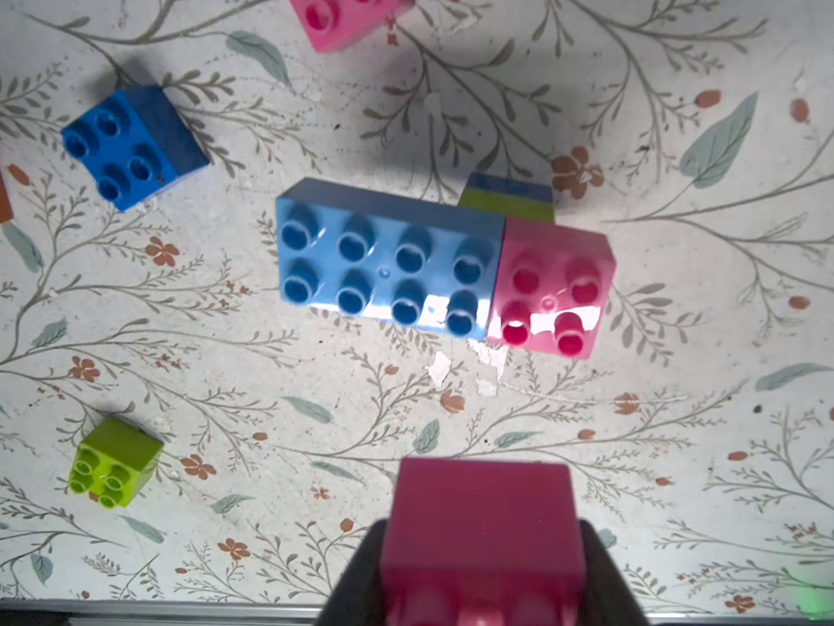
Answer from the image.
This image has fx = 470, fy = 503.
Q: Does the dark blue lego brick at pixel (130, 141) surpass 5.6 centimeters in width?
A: no
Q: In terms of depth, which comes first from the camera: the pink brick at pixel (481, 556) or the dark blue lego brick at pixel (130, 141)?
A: the pink brick
